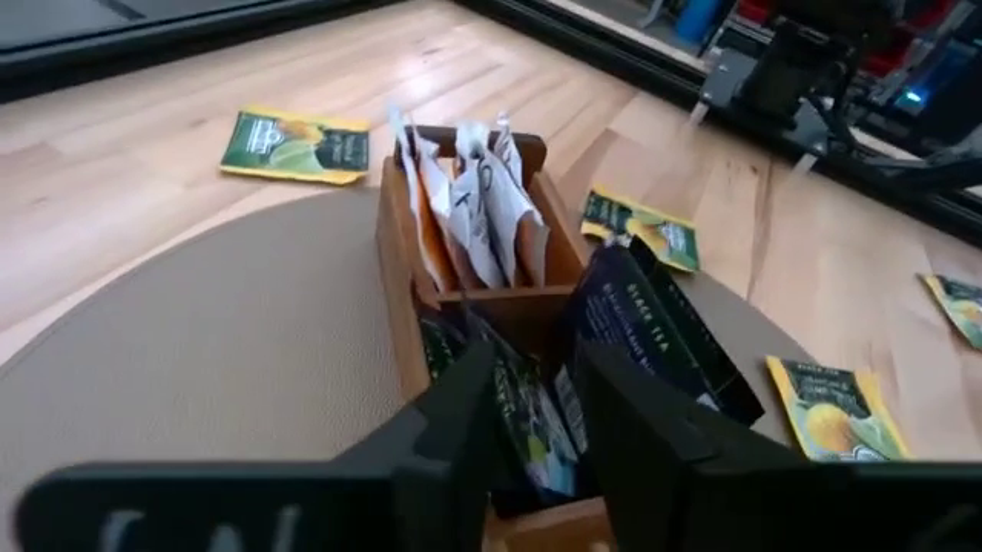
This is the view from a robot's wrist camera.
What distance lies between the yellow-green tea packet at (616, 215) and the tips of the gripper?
~8.9 inches
